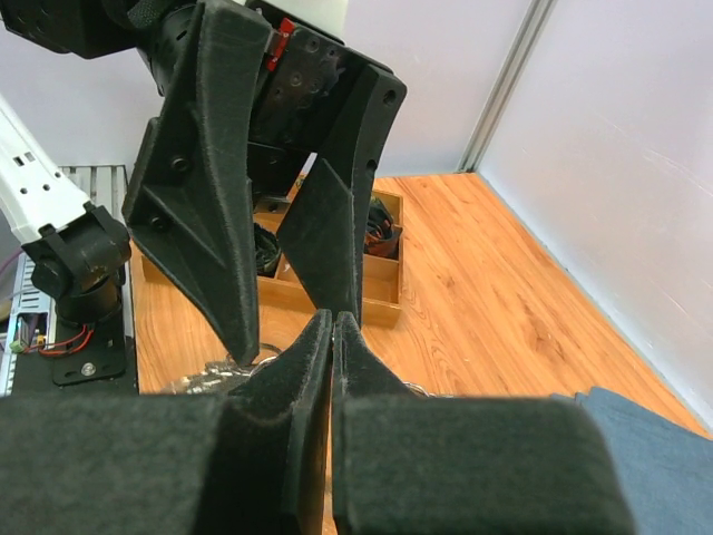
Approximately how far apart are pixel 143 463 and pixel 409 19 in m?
0.827

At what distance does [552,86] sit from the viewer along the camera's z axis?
796mm

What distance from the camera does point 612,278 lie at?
28.81 inches

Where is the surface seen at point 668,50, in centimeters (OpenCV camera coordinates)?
(45.2, -30.6, 61.4)

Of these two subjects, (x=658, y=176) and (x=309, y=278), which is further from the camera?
(x=658, y=176)

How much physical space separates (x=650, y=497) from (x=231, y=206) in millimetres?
590

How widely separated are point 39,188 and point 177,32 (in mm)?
296

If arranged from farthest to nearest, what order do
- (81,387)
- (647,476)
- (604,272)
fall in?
(604,272)
(647,476)
(81,387)

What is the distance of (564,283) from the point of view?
765 millimetres

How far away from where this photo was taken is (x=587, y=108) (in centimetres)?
73.6

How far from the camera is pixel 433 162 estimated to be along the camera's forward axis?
3.207 feet

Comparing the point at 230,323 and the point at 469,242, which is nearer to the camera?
the point at 230,323

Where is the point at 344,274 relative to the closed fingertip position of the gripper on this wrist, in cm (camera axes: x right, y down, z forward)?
(0.3, -1.5, 4.7)

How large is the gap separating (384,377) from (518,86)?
3.036ft

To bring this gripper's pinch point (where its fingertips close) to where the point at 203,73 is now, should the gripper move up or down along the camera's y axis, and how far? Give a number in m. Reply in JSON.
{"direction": "up", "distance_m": 0.081}

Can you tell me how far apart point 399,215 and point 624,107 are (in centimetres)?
39.3

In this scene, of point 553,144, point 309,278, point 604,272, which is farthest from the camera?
point 553,144

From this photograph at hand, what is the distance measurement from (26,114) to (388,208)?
0.569 meters

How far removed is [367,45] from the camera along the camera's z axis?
0.734 metres

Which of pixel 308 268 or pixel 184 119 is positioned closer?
pixel 184 119

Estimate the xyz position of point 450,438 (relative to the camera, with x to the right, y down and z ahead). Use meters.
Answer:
(0.007, 0.013, 0.032)

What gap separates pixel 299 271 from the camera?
217 millimetres

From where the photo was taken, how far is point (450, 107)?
35.03 inches

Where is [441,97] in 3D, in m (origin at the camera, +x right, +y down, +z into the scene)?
(0.177, -0.334, 0.864)

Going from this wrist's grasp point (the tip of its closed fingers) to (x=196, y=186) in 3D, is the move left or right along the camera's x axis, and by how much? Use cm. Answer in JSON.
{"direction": "left", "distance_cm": 5.5}

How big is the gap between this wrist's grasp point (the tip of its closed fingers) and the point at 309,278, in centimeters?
6.6

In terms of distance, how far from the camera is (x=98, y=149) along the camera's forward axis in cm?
70.3
